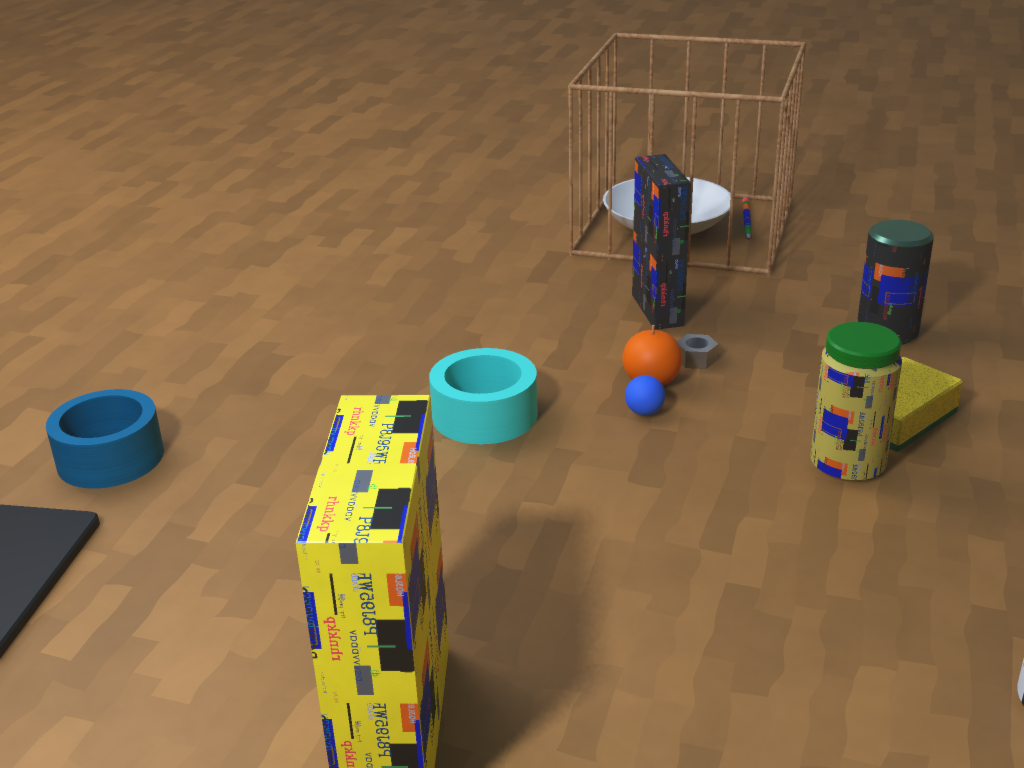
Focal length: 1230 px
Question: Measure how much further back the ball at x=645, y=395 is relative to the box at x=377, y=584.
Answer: About 0.5 meters

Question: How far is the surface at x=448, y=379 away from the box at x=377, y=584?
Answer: About 0.5 meters

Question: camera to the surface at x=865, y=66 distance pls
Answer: About 2.2 meters

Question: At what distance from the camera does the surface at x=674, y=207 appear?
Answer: About 1.3 meters

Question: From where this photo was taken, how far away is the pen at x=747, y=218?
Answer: About 1.6 meters

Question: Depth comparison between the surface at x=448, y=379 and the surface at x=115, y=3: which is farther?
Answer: The surface at x=115, y=3

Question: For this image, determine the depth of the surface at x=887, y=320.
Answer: About 1.3 meters

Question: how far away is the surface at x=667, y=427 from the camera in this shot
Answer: About 1.2 meters

